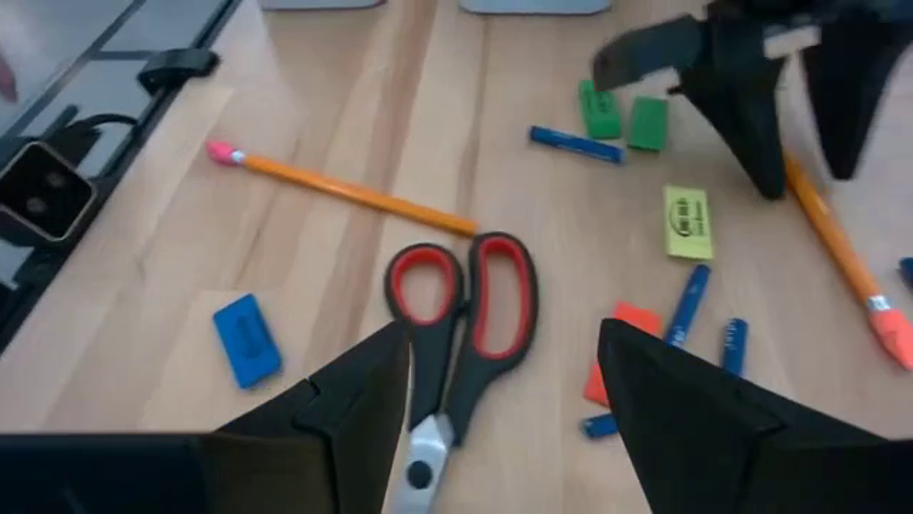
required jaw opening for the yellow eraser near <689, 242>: 2cm
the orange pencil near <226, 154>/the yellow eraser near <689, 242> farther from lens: the orange pencil
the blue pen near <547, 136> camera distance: 27cm
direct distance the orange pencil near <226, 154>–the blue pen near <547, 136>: 20cm
